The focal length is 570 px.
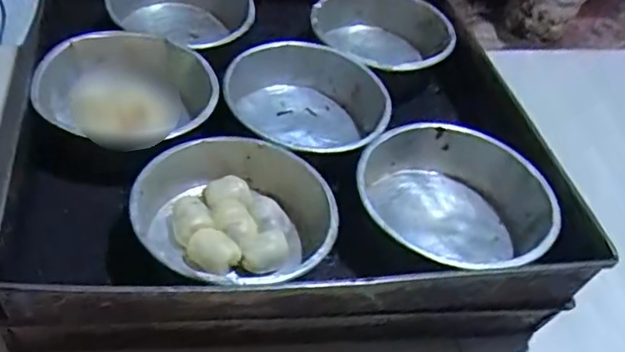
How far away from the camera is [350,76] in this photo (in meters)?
0.61

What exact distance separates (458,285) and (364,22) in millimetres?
404

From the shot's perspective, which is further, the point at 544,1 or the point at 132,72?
the point at 544,1

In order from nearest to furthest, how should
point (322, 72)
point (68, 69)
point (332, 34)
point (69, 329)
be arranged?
point (69, 329), point (68, 69), point (322, 72), point (332, 34)

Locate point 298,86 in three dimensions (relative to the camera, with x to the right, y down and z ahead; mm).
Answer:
(-17, -96, 622)

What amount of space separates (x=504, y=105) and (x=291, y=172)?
33.2 centimetres

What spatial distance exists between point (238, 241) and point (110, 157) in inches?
5.28

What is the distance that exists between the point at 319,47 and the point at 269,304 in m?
0.30

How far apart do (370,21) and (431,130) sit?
0.23 meters

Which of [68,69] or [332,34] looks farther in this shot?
[332,34]

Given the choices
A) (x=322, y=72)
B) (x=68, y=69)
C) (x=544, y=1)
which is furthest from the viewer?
(x=544, y=1)

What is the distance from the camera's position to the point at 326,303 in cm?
41.5

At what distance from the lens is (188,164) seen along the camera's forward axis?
47.9cm

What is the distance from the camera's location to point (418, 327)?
0.49m

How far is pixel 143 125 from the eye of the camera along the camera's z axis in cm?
57.5

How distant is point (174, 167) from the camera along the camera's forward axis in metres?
0.47

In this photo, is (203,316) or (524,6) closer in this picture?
(203,316)

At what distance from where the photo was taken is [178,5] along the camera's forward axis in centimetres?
68.0

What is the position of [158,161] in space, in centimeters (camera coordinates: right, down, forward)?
(-12.7, -1.2, 45.8)

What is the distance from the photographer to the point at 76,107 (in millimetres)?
541

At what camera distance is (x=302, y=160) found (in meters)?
0.49

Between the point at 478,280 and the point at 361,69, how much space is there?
26.2 cm

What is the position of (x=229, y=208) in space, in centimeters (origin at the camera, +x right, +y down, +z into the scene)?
(-6.7, 2.6, 45.4)
